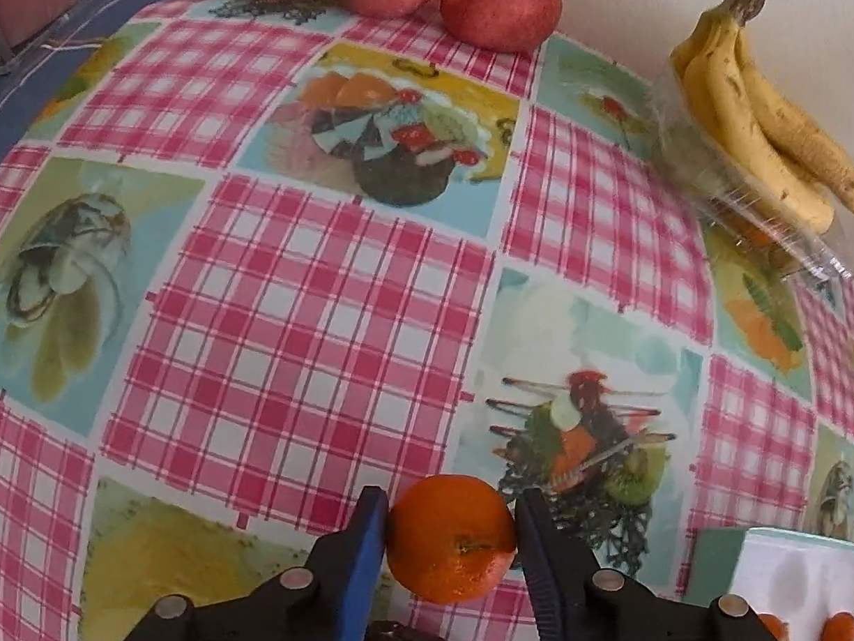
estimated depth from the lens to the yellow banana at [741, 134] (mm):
159
